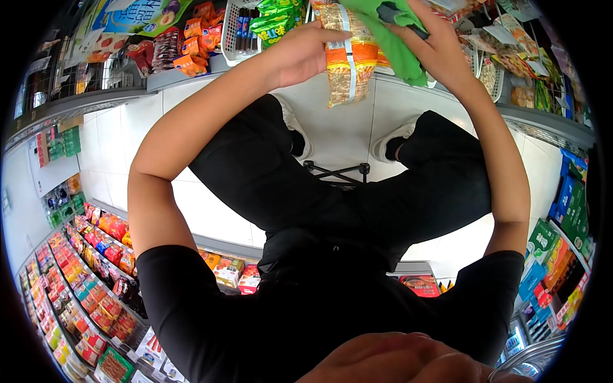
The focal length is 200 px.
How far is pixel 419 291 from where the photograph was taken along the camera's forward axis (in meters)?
0.71

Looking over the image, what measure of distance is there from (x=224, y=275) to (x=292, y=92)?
0.83m

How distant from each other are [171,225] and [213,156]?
124 millimetres

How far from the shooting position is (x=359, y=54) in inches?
8.82

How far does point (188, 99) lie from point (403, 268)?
1070 mm

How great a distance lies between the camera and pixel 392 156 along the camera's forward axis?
58.6cm

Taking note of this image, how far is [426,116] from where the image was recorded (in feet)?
1.40

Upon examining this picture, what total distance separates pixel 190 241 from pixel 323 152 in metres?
0.65

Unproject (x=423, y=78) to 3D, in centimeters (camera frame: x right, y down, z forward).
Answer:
(16.0, -15.2, 18.7)

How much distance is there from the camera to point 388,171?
702 millimetres

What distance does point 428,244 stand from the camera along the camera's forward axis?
2.982ft

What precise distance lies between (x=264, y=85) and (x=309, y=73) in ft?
0.22

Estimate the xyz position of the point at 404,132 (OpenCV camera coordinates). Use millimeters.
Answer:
(348, -208, 578)

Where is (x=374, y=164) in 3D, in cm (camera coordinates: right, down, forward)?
(28.5, -11.3, 72.5)

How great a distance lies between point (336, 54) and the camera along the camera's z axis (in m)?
0.23

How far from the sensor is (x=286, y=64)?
197mm

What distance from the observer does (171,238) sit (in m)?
0.19
